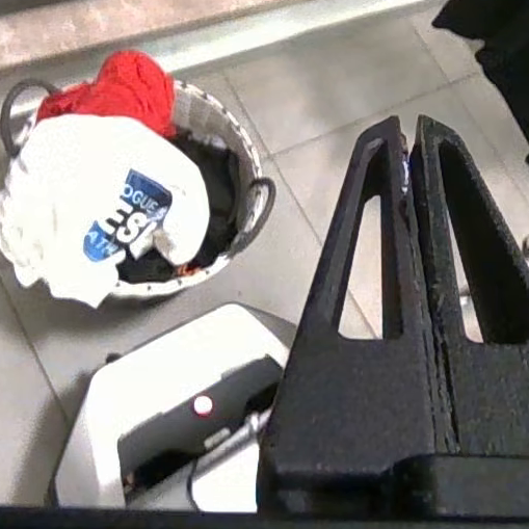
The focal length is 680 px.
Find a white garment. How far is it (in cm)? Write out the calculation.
Pixel: (103, 196)
Endpoints: (6, 184), (204, 236)
Apparent size = √((204 − 6)² + (236 − 184)²) = 205 px
Actual size ≈ 28.0 cm
Distance = focal length × actual size ÷ apparent size = 680 × 28.0 ÷ 205 = 92.9 cm
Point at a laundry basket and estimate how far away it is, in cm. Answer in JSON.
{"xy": [201, 115], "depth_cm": 118.3}
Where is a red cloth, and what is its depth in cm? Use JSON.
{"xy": [131, 93], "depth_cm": 106.3}
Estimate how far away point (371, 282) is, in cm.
153.1
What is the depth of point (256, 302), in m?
1.41
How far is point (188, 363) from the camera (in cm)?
106.1
